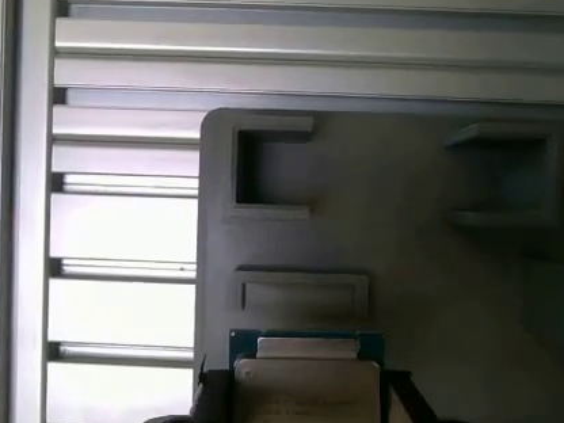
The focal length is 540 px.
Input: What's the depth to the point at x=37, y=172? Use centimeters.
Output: The point at x=37, y=172 sits about 24.4 cm away.
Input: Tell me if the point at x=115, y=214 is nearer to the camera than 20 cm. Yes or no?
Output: No.
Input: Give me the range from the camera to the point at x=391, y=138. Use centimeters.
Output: The depth is 23.9 cm.
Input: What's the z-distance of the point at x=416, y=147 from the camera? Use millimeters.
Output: Estimated at 239 mm.
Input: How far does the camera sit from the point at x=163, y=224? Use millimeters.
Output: 246 mm or so.
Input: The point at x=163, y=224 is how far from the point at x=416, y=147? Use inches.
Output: That's roughly 4.7 in.
